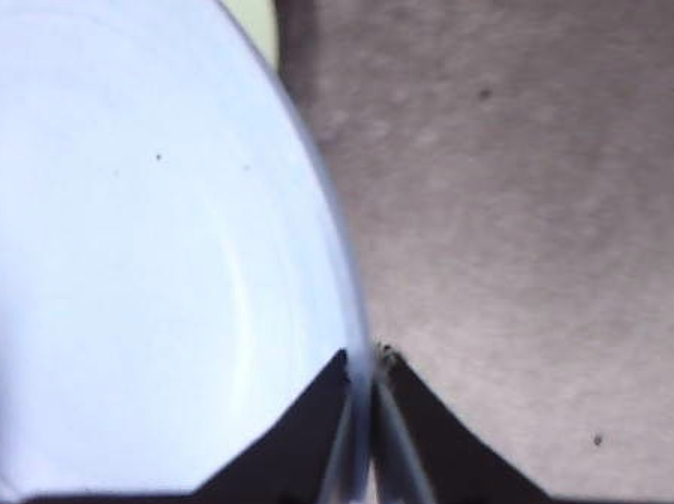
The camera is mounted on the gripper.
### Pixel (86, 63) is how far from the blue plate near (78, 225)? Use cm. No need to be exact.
4 cm

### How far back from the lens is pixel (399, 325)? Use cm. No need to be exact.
34 cm

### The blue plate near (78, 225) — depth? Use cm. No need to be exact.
18 cm

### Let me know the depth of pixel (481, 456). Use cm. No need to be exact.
9 cm

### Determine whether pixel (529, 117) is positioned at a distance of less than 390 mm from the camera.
yes

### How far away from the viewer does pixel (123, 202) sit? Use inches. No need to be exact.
7 in

